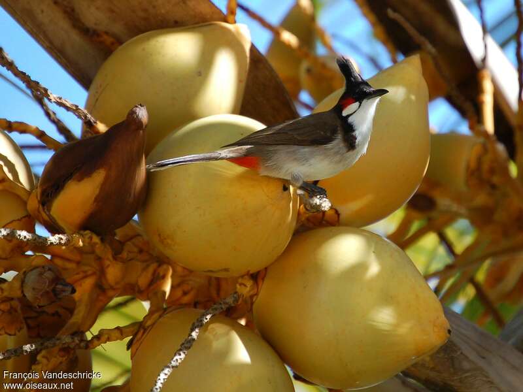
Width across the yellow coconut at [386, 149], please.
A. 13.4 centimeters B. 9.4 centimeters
B. 9.4 centimeters

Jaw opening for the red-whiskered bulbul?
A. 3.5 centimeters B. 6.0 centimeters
B. 6.0 centimeters

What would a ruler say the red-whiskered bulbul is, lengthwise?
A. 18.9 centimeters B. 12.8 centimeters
A. 18.9 centimeters

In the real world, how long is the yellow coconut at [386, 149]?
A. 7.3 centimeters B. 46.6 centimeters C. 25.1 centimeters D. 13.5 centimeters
D. 13.5 centimeters

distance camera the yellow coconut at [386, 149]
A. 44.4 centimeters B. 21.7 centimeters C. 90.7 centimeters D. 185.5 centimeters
C. 90.7 centimeters

